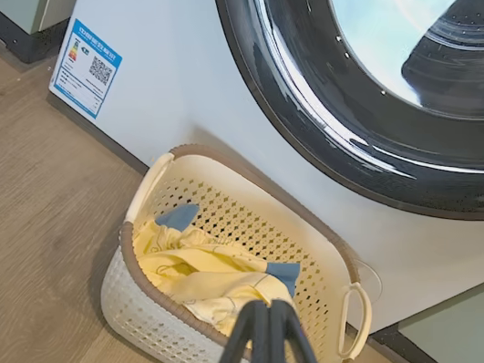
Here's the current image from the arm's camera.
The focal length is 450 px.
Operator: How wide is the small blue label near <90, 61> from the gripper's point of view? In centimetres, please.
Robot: 7.4 cm.
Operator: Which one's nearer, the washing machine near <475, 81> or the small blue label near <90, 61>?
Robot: The washing machine.
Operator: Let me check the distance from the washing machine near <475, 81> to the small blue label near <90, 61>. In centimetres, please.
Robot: 44.2 cm.
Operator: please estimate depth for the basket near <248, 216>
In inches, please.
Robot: 23.5 in.
